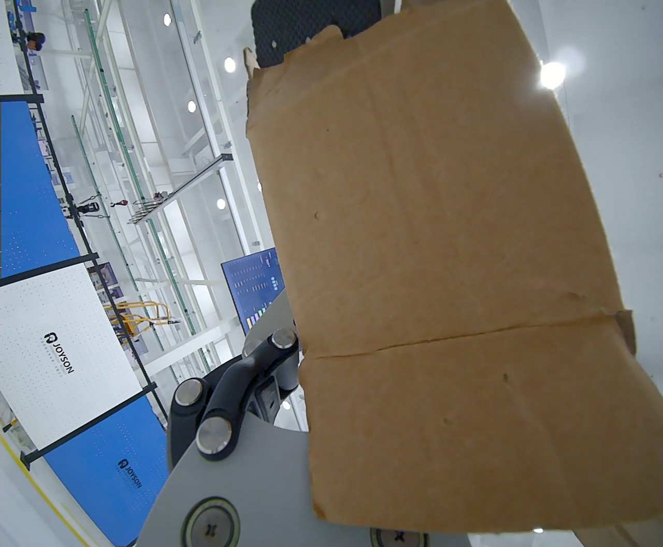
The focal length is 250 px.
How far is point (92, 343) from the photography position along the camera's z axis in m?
2.223

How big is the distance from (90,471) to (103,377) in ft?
2.763

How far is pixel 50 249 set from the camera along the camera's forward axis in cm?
204.0

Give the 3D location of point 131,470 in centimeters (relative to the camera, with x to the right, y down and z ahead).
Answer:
(-169.7, 191.9, 236.6)

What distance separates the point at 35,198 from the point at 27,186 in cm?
10.5

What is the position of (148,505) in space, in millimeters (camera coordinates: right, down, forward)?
(-1601, 2376, 2456)

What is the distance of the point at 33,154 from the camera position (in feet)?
6.344

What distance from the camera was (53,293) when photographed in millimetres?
2054

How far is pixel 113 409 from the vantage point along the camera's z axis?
2.293m

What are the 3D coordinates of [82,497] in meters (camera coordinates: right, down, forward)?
(-1.990, 1.995, 2.080)

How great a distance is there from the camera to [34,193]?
1.952 metres

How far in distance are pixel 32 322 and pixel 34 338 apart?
5.20 inches

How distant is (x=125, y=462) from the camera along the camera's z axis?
92.05 inches

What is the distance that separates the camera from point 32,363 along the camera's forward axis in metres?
1.936

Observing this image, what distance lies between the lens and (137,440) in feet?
7.935
